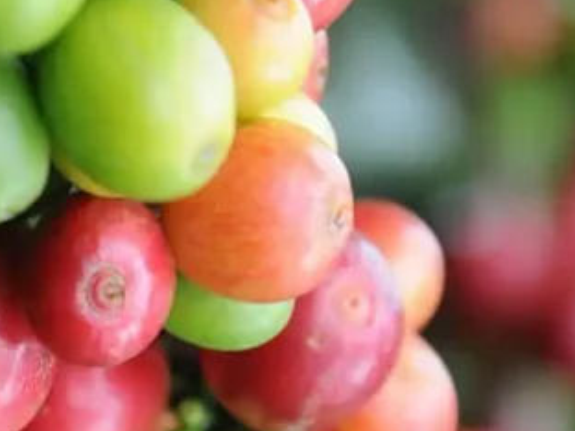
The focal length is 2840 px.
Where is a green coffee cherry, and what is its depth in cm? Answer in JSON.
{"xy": [139, 96], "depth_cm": 18.1}
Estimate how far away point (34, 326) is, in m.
0.192
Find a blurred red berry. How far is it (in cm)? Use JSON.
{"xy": [317, 350], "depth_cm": 19.7}
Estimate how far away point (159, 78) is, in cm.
18.1
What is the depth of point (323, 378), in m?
0.197
